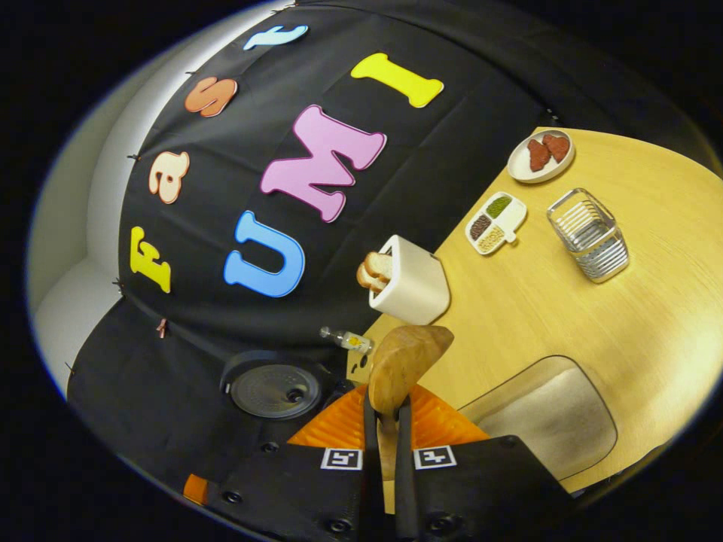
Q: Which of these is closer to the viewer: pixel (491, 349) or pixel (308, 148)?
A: pixel (491, 349)
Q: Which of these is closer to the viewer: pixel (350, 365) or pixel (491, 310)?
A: pixel (491, 310)
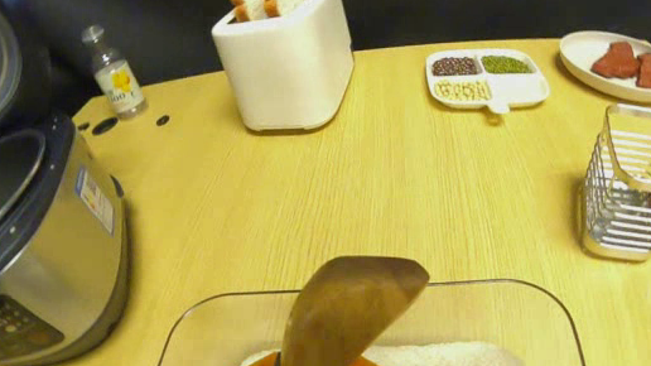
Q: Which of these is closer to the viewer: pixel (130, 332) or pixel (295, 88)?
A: pixel (130, 332)
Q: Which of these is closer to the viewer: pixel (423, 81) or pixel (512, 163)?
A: pixel (512, 163)
